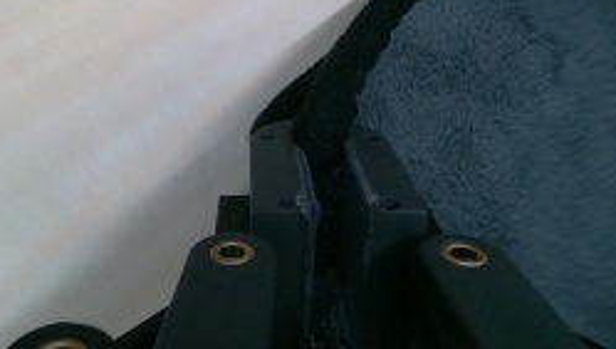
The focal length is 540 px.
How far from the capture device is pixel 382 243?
0.260 feet

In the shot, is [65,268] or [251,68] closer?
[65,268]

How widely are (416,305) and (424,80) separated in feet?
0.30

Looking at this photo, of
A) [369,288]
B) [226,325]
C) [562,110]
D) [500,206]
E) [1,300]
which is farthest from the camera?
[562,110]

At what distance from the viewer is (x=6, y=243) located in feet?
0.40

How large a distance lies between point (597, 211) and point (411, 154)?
0.175 feet

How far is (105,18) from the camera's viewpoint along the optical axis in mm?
150

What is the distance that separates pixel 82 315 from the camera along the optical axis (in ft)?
0.39

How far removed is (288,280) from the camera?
0.265ft

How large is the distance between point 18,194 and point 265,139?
68mm

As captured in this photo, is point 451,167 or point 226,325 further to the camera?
point 451,167

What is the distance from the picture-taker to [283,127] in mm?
113

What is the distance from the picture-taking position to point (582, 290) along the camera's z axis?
0.13 meters

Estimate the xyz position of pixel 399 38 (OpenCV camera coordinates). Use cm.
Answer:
(2.7, -4.0, 15.9)

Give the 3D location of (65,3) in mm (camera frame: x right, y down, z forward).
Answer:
(-71, -50, 149)

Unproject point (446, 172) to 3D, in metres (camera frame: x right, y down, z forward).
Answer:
(0.036, -0.001, 0.144)

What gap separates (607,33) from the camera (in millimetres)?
179

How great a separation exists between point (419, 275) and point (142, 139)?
91 mm

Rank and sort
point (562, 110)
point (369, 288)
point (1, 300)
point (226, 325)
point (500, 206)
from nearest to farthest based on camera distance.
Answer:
point (226, 325) < point (369, 288) < point (1, 300) < point (500, 206) < point (562, 110)

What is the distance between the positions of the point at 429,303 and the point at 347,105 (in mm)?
58

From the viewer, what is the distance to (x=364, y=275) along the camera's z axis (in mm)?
81

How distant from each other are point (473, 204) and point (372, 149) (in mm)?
54

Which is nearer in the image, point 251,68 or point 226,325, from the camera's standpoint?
point 226,325
